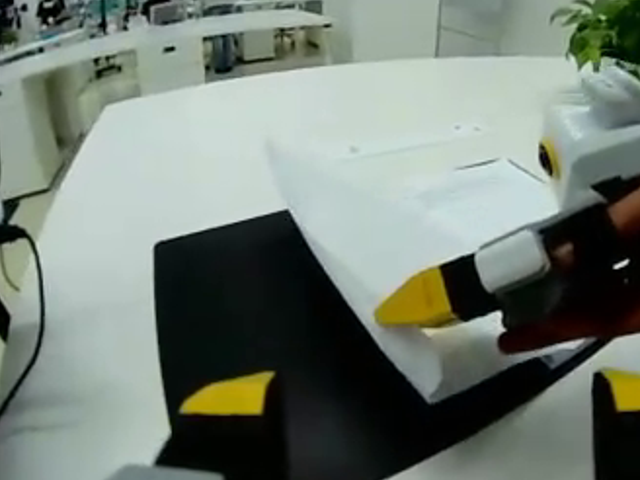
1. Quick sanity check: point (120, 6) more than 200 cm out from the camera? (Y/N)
Y
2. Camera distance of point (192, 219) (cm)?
Estimated at 48.4 cm.
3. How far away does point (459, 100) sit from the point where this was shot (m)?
Roughly 0.802 m from the viewpoint.
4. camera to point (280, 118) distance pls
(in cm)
It's 75.4 cm away.
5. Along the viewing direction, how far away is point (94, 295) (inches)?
Maybe 15.0 in.
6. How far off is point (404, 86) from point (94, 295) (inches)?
Somewhere around 31.0 in.
